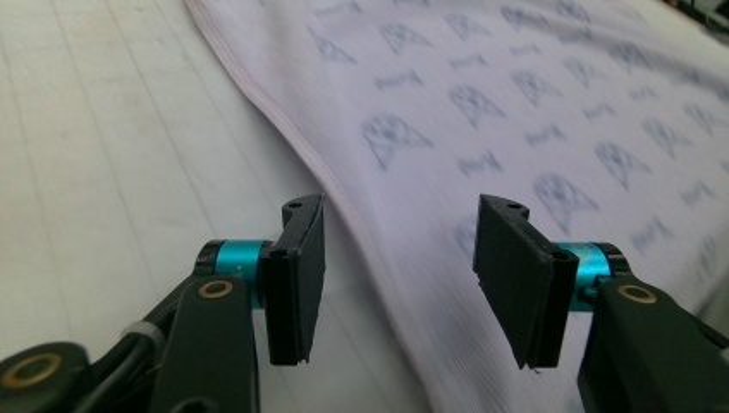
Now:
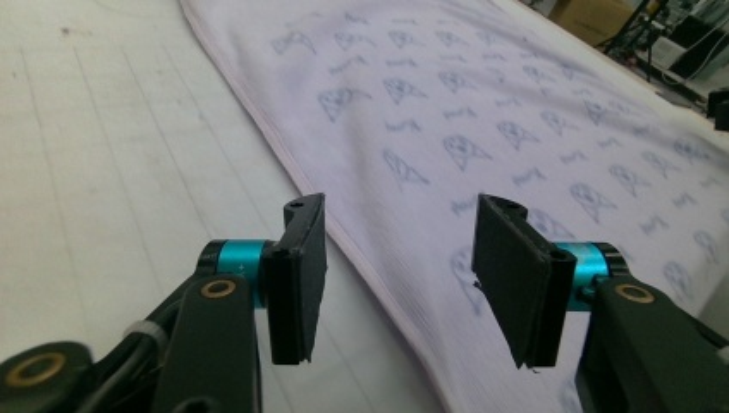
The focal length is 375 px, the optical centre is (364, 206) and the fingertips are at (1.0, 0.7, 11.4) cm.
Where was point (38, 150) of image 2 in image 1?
[6, 92]
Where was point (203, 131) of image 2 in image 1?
[187, 72]
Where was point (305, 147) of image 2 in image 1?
[292, 95]
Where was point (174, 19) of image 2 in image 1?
out of view
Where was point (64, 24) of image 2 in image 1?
out of view
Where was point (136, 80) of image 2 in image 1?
[114, 17]
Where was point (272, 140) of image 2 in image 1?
[247, 88]
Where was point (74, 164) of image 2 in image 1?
[45, 106]
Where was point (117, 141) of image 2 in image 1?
[92, 83]
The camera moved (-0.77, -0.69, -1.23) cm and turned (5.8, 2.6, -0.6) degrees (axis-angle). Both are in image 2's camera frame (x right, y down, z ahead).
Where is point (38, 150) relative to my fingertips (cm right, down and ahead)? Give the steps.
In image 1: (6, 92)
Lens distortion: small
Without the rotation = (6, 92) rotated by (-5.8, -2.6, 0.6) degrees = (-17, 124)
Disparity in x = -17 - 38 = -55 px
Pixels from centre = -17 - 364 = -381 px
Depth = (focal length * move right - pixels from centre * move ahead) / disparity = (375 * (-0.77) - (-381) * (-1.23)) / (-55) = (-288.75 - 468.63) / (-55) = -757.38 / (-55) = 13.8 cm
Right of the camera: about -12.2 cm
Down from the camera: about -2.1 cm
From the fingertips = (right, down, depth) - fingertips = (-12.2, -2.1, 13.8) - (1.0, 0.7, 11.4) = (-13.2, -2.8, 2.4) cm
Is that point where the fingertips would close? no
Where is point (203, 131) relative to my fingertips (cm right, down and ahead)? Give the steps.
In image 1: (187, 72)
Lens distortion: small
Without the rotation = (187, 72) rotated by (-5.8, -2.6, 0.6) degrees = (173, 109)
Disparity in x = 173 - 203 = -30 px
Pixels from centre = 173 - 364 = -191 px
Depth = (focal length * move right - pixels from centre * move ahead) / disparity = (375 * (-0.77) - (-191) * (-1.23)) / (-30) = (-288.75 - 234.93) / (-30) = -523.68 / (-30) = 17.5 cm
Right of the camera = (x - centre x) * depth / focal length = (203 - 364) * 17.5 / 375 = -7.5 cm
Down from the camera = (y - centre y) * depth / focal length = (131 - 206) * 17.5 / 375 = -3.5 cm
From the fingertips = (right, down, depth) - fingertips = (-7.5, -3.5, 17.5) - (1.0, 0.7, 11.4) = (-8.5, -4.2, 6.1) cm
Is that point where the fingertips would close? no
